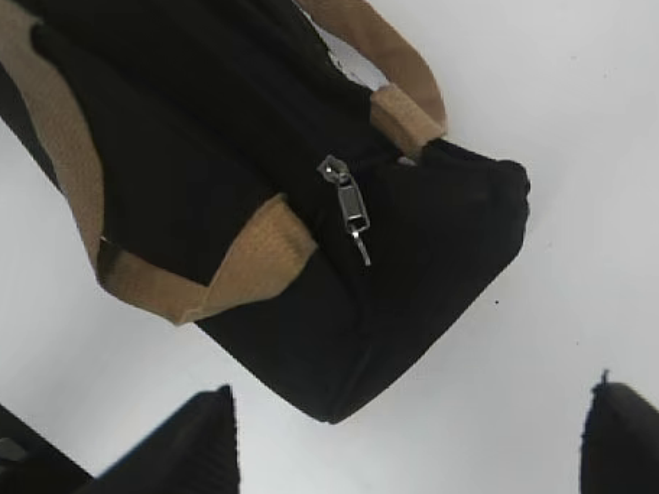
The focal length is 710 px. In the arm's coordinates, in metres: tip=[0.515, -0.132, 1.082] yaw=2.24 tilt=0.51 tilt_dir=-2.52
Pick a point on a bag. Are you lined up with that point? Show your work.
Bag: at (203, 136)
Going straight down, the gripper lands at: (393, 381)
Offset right in the picture ≈ -0.072 m
Offset up in the picture ≈ 0.099 m
Picture right, in the arm's axes = (cos(yaw), sin(yaw)) = (cos(2.24), sin(2.24)) = (-0.620, 0.784)
Picture up, in the arm's axes = (-sin(yaw), cos(yaw)) = (-0.784, -0.620)
Move = offset right · picture right + offset up · picture up = -0.072 · (-0.620, 0.784) + 0.099 · (-0.784, -0.620) = (-0.033, -0.118) m
Target = tip + move = (0.515, -0.132) + (-0.033, -0.118) = (0.482, -0.250) m
Distance to move = √((-0.033)² + (-0.118)²) = 0.123 m
Lined up (within 0.02 m)? 0.123 ≥ 0.02, so no
